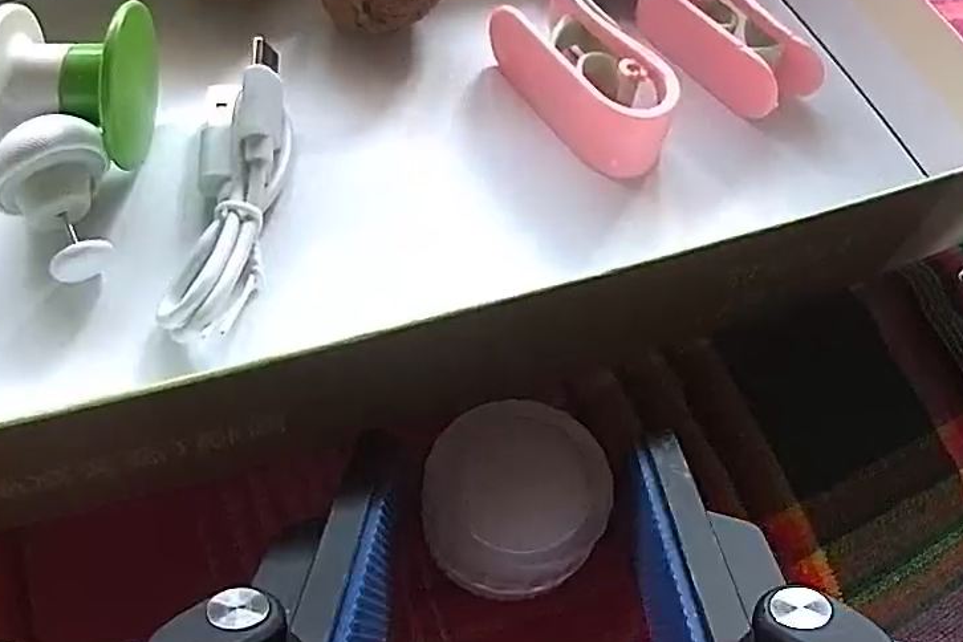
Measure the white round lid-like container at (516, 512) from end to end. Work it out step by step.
Actual span ≈ 3.0 cm
Edges: (517, 399), (517, 600)
Span in pixels = 600 - 399 = 201 px
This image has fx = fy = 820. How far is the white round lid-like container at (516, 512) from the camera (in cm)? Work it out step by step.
Depth = focal length * actual span / span in pixels = 820 * 3.0 / 201 = 12.2 cm
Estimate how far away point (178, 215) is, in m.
0.149
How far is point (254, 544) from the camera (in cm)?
11.6
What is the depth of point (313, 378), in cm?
10.4
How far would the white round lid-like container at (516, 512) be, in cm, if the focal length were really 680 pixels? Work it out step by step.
Depth = focal length * actual span / span in pixels = 680 * 3.0 / 201 = 10.1 cm
